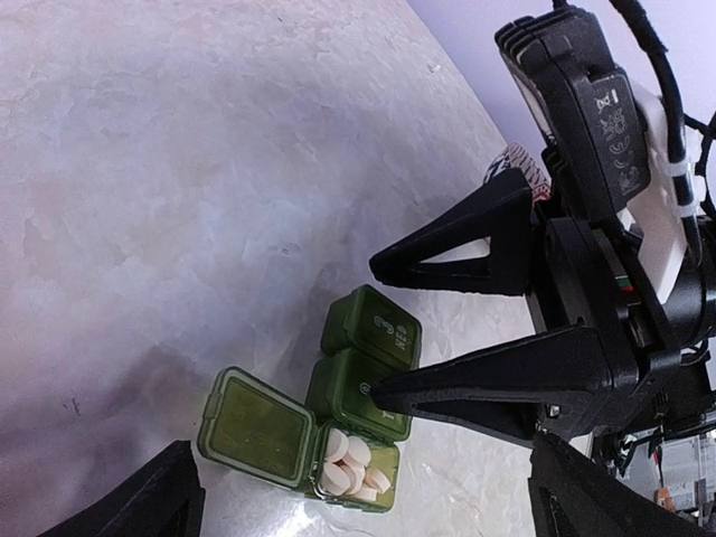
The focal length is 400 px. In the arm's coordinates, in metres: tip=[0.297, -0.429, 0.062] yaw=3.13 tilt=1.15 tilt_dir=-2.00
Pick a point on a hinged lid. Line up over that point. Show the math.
Hinged lid: pixel (255, 427)
Spot straight below the gripper: (298, 467)
Offset right in the picture ≈ -0.017 m
Offset up in the picture ≈ 0.011 m
Picture right, in the arm's axes = (cos(yaw), sin(yaw)) = (cos(3.13), sin(3.13)) = (-1.000, 0.012)
Picture up, in the arm's axes = (-sin(yaw), cos(yaw)) = (-0.012, -1.000)
Move = offset right × picture right + offset up × picture up = -0.017 × (-1.000, 0.012) + 0.011 × (-0.012, -1.000) = (0.017, -0.011) m
Goal = tip + move = (0.297, -0.429) + (0.017, -0.011) = (0.314, -0.440) m
Length of the move = √(0.017² + (-0.011)²) = 0.02025 m
Lined up to begin with (within 0.02 m)? 0.02025 ≥ 0.02, so no
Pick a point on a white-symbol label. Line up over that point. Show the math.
White-symbol label: pixel (613, 106)
Spot straight below the gripper: (298, 467)
Offset right in the picture ≈ 0.001 m
Offset up in the picture ≈ 0.062 m
Picture right, in the arm's axes = (cos(yaw), sin(yaw)) = (cos(3.13), sin(3.13)) = (-1.000, 0.012)
Picture up, in the arm's axes = (-sin(yaw), cos(yaw)) = (-0.012, -1.000)
Move = offset right × picture right + offset up × picture up = 0.001 × (-1.000, 0.012) + 0.062 × (-0.012, -1.000) = (-0.002, -0.062) m
Goal = tip + move = (0.297, -0.429) + (-0.002, -0.062) = (0.295, -0.491) m
Length of the move = √((-0.002)² + (-0.062)²) = 0.062 m
Lined up to begin with (within 0.02 m)? 0.062 ≥ 0.02, so no
